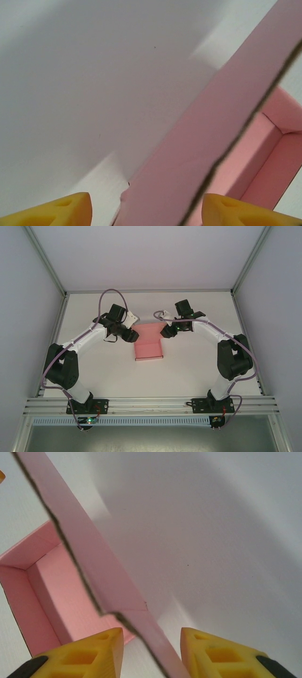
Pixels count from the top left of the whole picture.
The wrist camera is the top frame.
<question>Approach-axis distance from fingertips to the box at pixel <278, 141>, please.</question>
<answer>roughly 136 mm</answer>
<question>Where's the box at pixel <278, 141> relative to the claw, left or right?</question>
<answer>right</answer>
